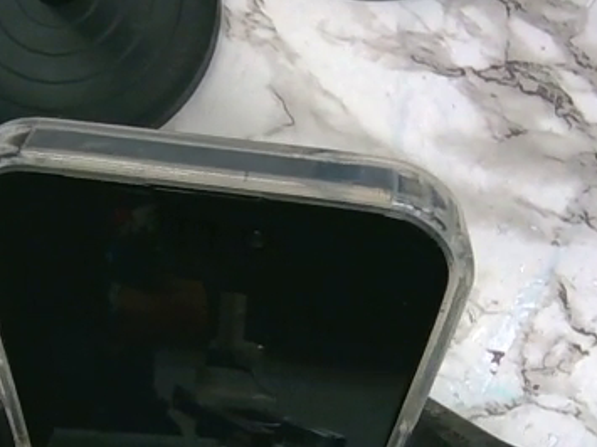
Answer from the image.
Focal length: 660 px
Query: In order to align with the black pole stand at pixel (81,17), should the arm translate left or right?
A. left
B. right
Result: A.
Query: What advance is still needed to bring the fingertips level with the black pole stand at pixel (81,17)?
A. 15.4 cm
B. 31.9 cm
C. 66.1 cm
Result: A.
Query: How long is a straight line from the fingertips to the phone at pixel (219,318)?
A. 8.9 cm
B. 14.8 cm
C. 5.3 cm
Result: C.
